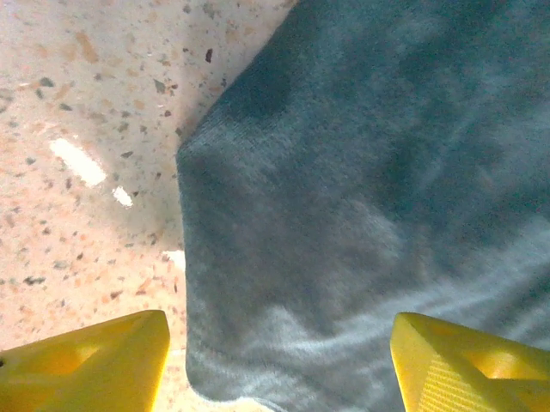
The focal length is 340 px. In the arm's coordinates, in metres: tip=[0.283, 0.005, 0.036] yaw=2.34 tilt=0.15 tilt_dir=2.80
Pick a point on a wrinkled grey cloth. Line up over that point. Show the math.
Wrinkled grey cloth: pixel (365, 176)
Where the gripper would land: (269, 270)
Error right in the image ≈ 0.032 m
Error up in the image ≈ 0.033 m
Image right, in the arm's axes = (cos(yaw), sin(yaw)) = (cos(2.34), sin(2.34)) = (-0.696, 0.718)
Image up, in the arm's axes = (-sin(yaw), cos(yaw)) = (-0.718, -0.696)
Move = error right × image right + error up × image up = 0.032 × (-0.696, 0.718) + 0.033 × (-0.718, -0.696) = (-0.046, 0.000) m
Goal = tip + move = (0.283, 0.005) + (-0.046, 0.000) = (0.237, 0.005) m
Distance to move = √((-0.046)² + 0.000²) = 0.046 m
Lined up before moving (within 0.02 m)? 0.046 ≥ 0.02, so no
